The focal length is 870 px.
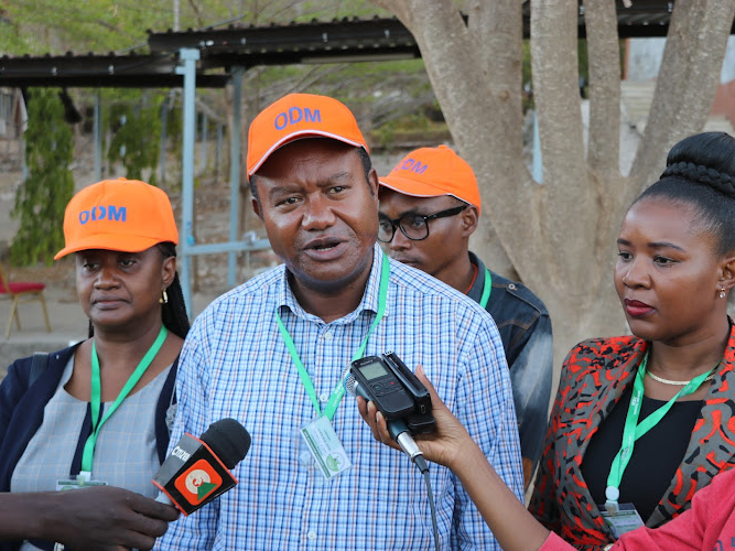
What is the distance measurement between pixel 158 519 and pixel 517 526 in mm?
855

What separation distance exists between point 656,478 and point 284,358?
1.03 metres

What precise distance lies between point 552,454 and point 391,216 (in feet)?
5.08

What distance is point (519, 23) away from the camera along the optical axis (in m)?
4.77

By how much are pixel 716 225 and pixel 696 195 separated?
0.32ft

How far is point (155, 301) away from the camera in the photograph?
303 centimetres

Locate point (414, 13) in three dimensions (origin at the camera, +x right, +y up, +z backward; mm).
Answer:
(245, 1354, -4518)

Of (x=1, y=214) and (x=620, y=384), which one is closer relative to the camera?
(x=620, y=384)

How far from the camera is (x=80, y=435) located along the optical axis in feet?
8.91

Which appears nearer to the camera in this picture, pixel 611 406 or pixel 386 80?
pixel 611 406

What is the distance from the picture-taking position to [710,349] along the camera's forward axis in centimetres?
241

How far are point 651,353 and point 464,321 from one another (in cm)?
65

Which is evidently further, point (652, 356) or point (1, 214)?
point (1, 214)

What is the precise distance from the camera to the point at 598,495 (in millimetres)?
2370

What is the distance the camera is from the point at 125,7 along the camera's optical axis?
1376cm

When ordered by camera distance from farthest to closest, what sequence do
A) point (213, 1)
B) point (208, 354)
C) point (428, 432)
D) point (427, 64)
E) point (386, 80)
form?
point (386, 80)
point (213, 1)
point (427, 64)
point (208, 354)
point (428, 432)

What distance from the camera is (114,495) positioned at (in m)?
2.16

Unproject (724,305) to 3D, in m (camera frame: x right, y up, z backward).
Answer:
(0.99, -0.08, -2.41)

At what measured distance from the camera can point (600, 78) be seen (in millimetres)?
4682

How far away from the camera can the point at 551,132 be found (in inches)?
174

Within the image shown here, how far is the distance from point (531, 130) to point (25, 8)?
12.3m

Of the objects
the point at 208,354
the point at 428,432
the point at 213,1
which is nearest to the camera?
the point at 428,432

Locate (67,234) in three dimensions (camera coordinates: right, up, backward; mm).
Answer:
(-1013, 140, -2958)
